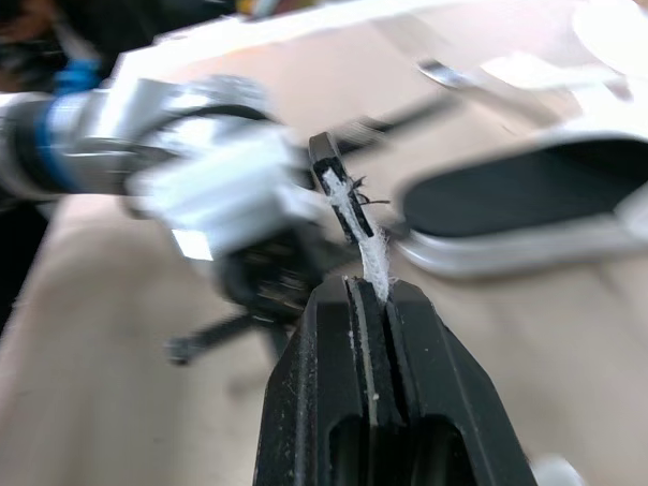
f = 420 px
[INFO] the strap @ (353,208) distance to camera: 8.3 cm
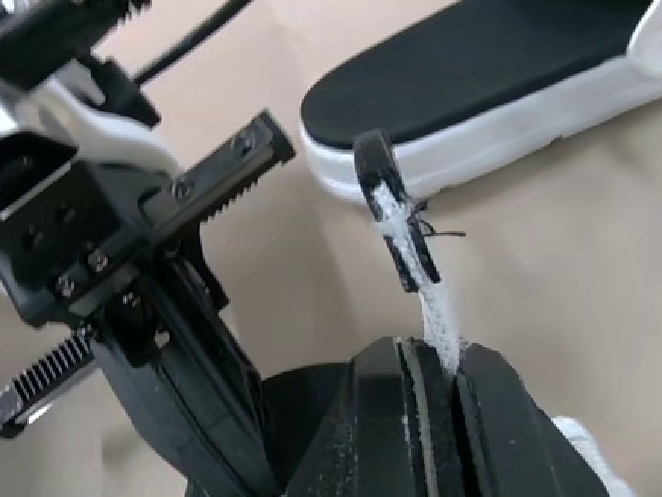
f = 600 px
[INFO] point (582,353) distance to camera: 16.7 cm
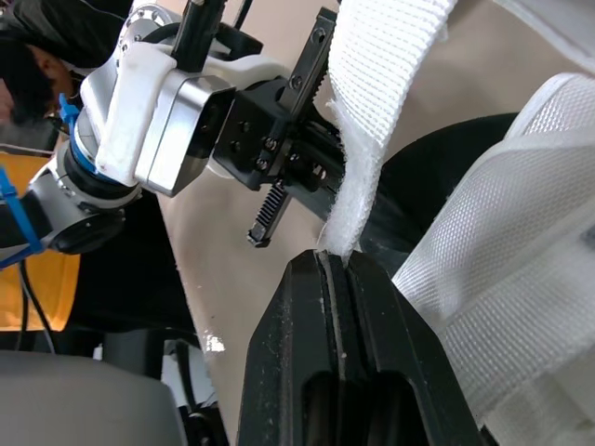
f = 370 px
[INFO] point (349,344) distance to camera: 6.1 cm
